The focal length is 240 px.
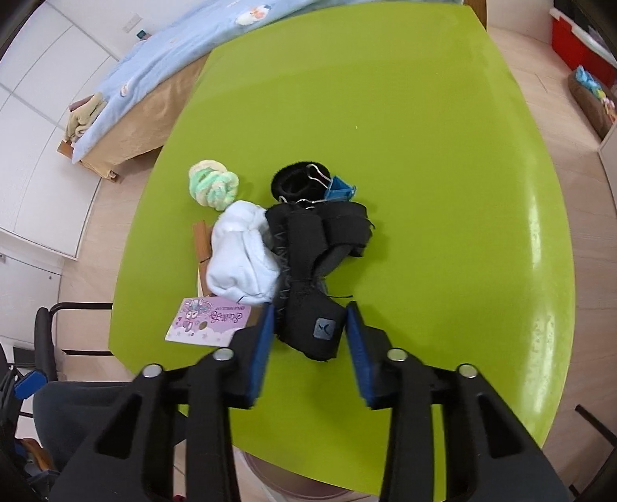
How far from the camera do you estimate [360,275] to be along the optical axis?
5.35 inches

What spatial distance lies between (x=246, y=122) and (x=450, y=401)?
0.852ft

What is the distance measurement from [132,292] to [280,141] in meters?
0.221

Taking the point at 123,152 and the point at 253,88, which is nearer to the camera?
the point at 253,88

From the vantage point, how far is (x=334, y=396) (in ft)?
0.395

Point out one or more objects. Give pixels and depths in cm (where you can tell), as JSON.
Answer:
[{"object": "white sock roll", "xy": [241, 258], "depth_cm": 11.3}, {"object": "pink printed card", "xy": [208, 320], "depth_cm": 13.3}, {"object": "black chair", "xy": [52, 369]}, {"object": "black sock roll", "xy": [290, 181], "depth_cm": 14.9}, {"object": "blue binder clip", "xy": [340, 189], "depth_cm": 13.1}, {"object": "wooden peg", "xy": [201, 240], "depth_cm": 16.9}]

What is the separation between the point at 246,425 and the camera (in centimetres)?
13.1

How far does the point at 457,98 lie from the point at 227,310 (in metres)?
0.234

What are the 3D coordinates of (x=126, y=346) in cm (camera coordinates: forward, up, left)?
(19.8, -10.6, 20.2)

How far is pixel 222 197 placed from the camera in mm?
166

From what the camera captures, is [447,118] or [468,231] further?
[447,118]

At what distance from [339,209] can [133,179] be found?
4.852 ft

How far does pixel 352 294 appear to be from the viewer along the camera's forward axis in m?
0.134

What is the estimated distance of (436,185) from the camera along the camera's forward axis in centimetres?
13.3

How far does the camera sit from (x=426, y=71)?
0.520ft

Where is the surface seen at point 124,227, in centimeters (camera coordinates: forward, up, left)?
(99.6, 12.2, 96.1)

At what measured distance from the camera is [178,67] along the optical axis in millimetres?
416

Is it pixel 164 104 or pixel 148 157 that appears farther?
pixel 148 157
